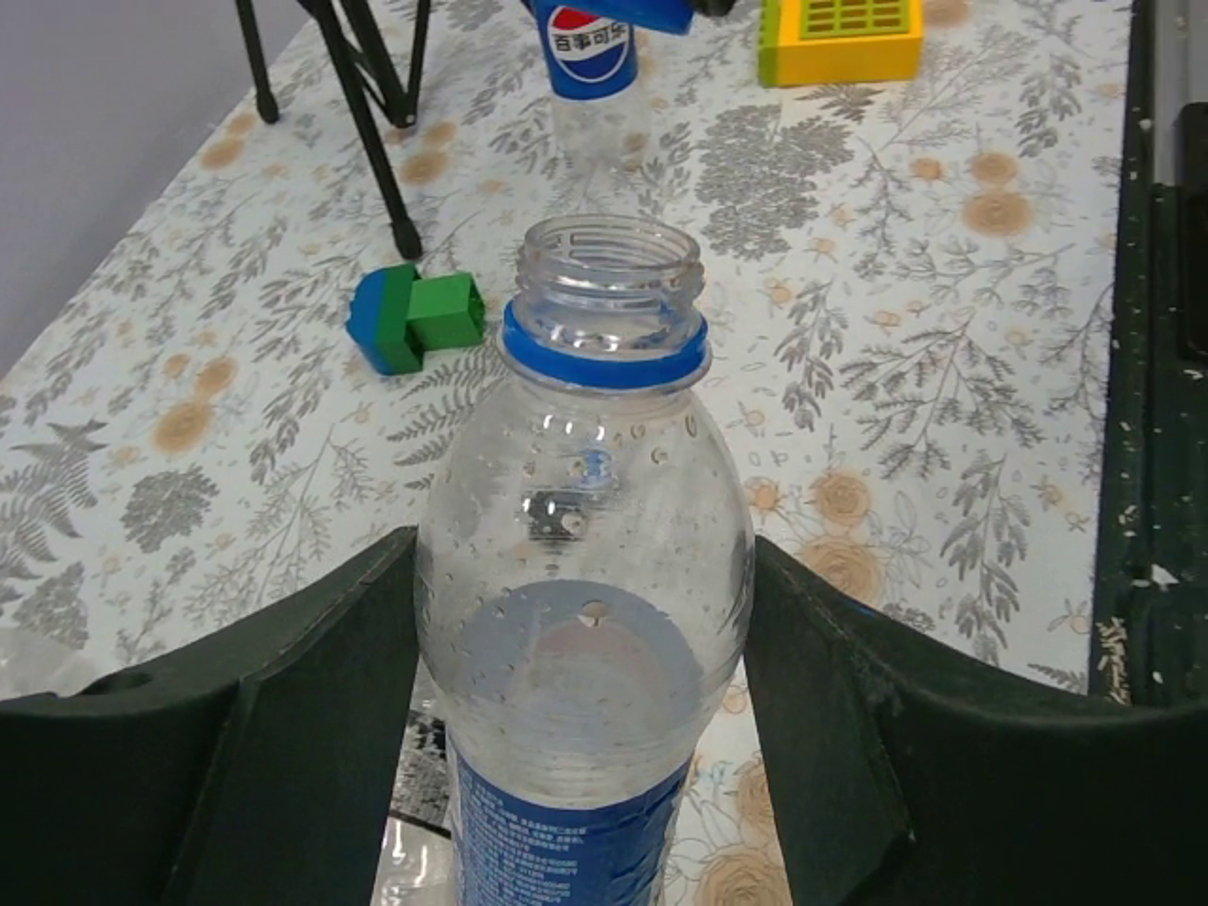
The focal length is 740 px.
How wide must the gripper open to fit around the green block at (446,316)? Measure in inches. 1.9 in
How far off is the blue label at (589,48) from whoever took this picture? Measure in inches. 17.3 in
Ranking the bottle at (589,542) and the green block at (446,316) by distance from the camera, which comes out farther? the green block
